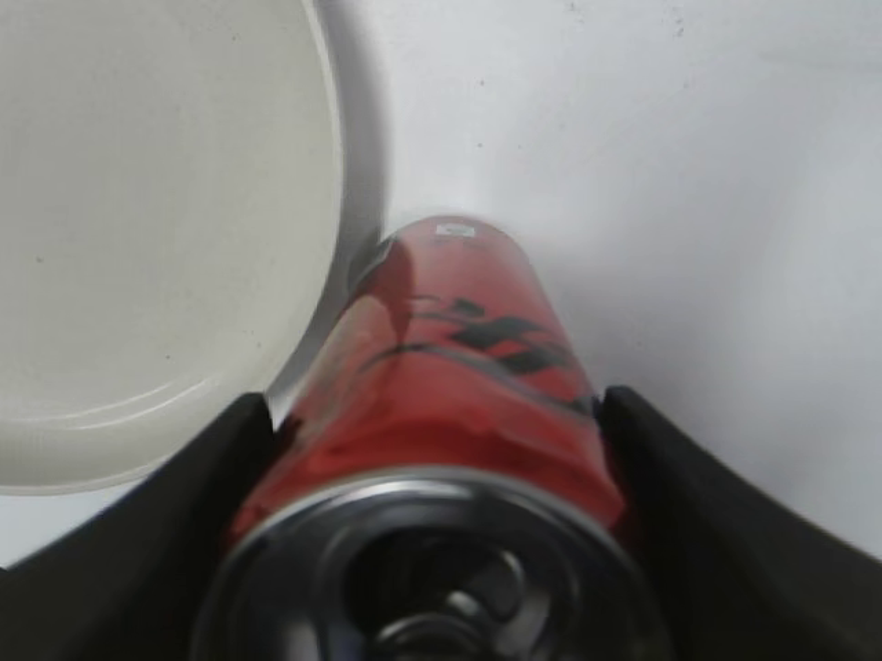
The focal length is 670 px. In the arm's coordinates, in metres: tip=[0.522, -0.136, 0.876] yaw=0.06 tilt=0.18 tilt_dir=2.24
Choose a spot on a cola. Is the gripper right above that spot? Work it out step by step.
Cola: pixel (455, 378)
Going straight down, the gripper lands at: (437, 447)
Error right in the picture ≈ 0.004 m
Error up in the picture ≈ 0.024 m
Picture right, in the arm's axes = (cos(yaw), sin(yaw)) = (cos(0.06), sin(0.06)) = (0.998, 0.060)
Picture up, in the arm's axes = (-sin(yaw), cos(yaw)) = (-0.060, 0.998)
Move = error right × picture right + error up × picture up = 0.004 × (0.998, 0.060) + 0.024 × (-0.060, 0.998) = (0.003, 0.024) m
Target = tip + move = (0.522, -0.136) + (0.003, 0.024) = (0.525, -0.112) m
Length of the move = √(0.003² + 0.024²) = 0.024 m
Lined up (within 0.02 m)? 0.024 ≥ 0.02, so no
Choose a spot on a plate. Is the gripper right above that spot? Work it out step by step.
Plate: pixel (152, 208)
Going straight down, the gripper lands at: (437, 447)
Error right in the picture ≈ -0.093 m
Error up in the picture ≈ 0.030 m
Picture right, in the arm's axes = (cos(yaw), sin(yaw)) = (cos(0.06), sin(0.06)) = (0.998, 0.060)
Picture up, in the arm's axes = (-sin(yaw), cos(yaw)) = (-0.060, 0.998)
Move = error right × picture right + error up × picture up = -0.093 × (0.998, 0.060) + 0.030 × (-0.060, 0.998) = (-0.095, 0.024) m
Target = tip + move = (0.522, -0.136) + (-0.095, 0.024) = (0.427, -0.112) m
Length of the move = √((-0.095)² + 0.024²) = 0.098 m
Lined up (within 0.02 m)? 0.098 ≥ 0.02, so no
